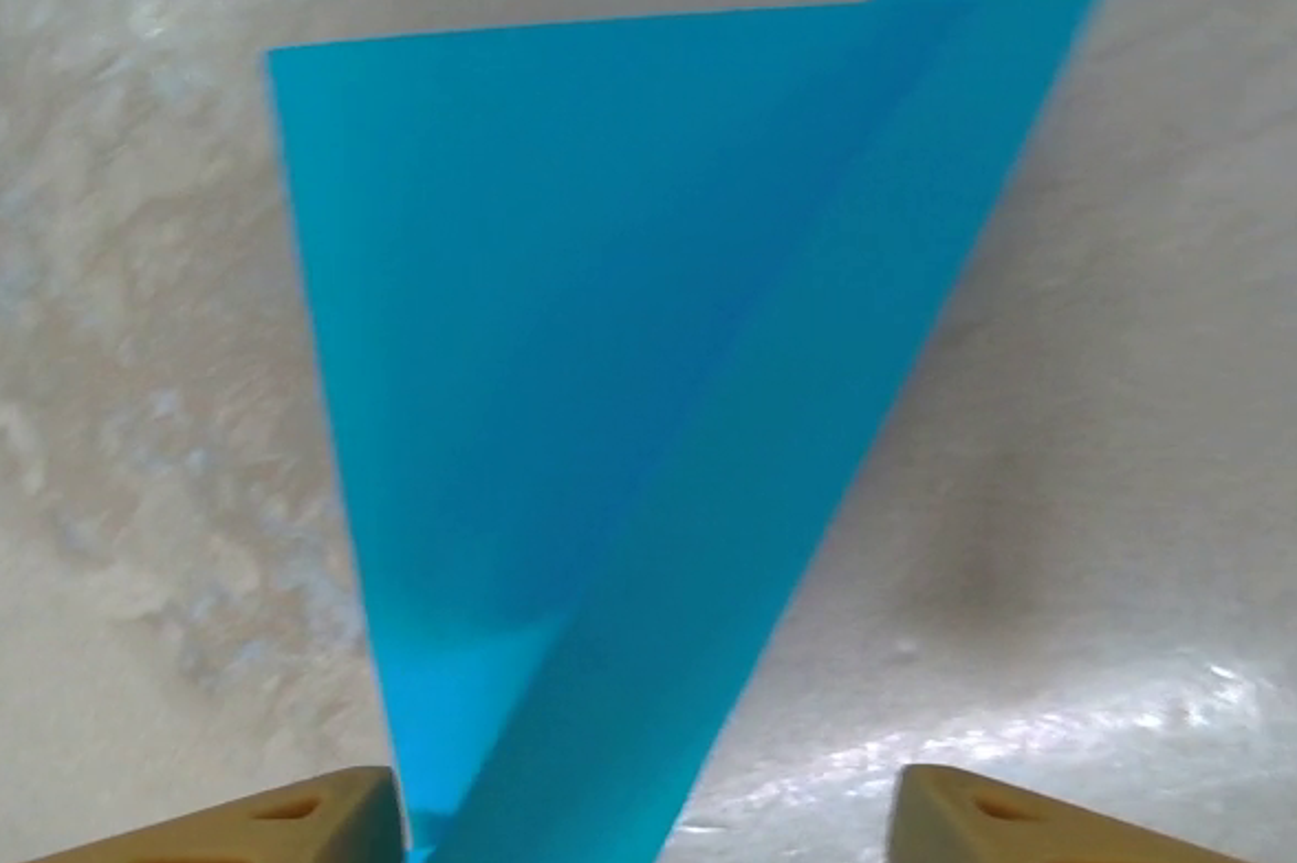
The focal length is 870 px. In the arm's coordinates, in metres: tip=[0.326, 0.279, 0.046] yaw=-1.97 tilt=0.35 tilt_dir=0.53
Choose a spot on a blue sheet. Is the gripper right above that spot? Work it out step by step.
Blue sheet: at (635, 263)
Spot straight below the gripper: (709, 686)
Error right in the image ≈ -0.010 m
Error up in the image ≈ 0.057 m
Image right, in the arm's axes = (cos(yaw), sin(yaw)) = (cos(-1.97), sin(-1.97)) = (-0.389, -0.921)
Image up, in the arm's axes = (-sin(yaw), cos(yaw)) = (0.921, -0.389)
Move = error right × image right + error up × image up = -0.010 × (-0.389, -0.921) + 0.057 × (0.921, -0.389) = (0.056, -0.013) m
New position = tip + move = (0.326, 0.279) + (0.056, -0.013) = (0.382, 0.266) m
Distance to move = √(0.056² + (-0.013)²) = 0.057 m
Lined up (within 0.02 m)? 0.057 ≥ 0.02, so no
